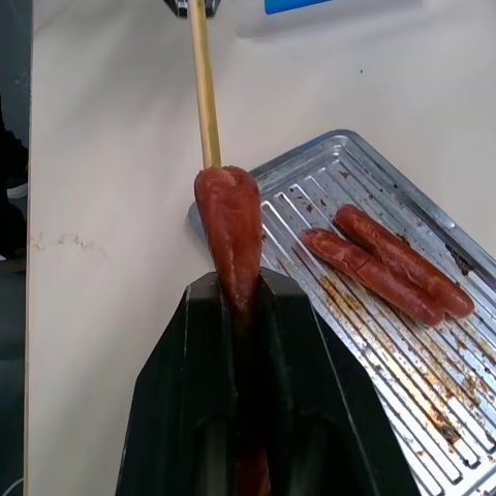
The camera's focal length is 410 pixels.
What depth does the camera see the wooden skewer at?
A: 5.7 centimetres B: 11.9 centimetres

B

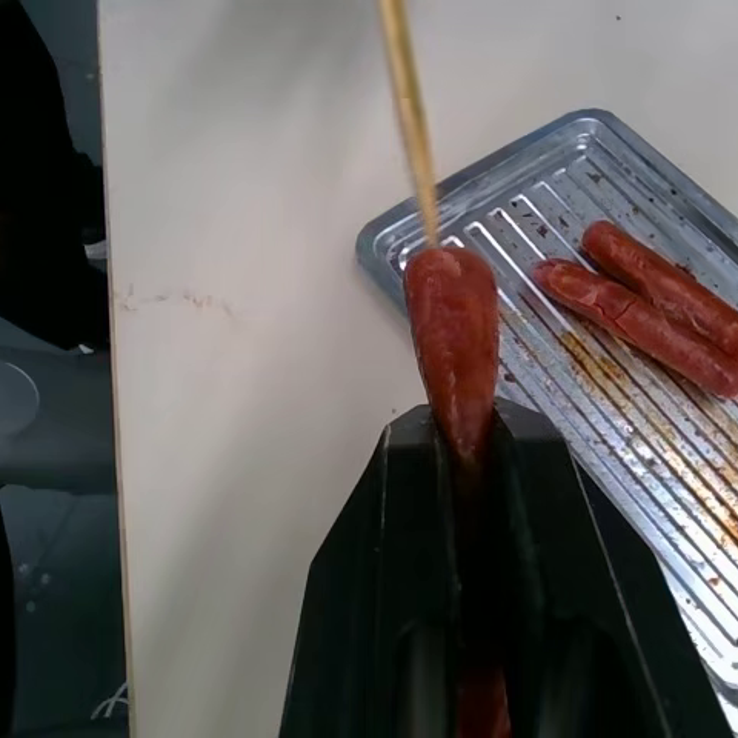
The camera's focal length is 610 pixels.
What depth does the camera see the reddish-brown sausage @ 449,285 at?
A: 19.7 centimetres B: 13.6 centimetres C: 9.4 centimetres D: 28.5 centimetres

C

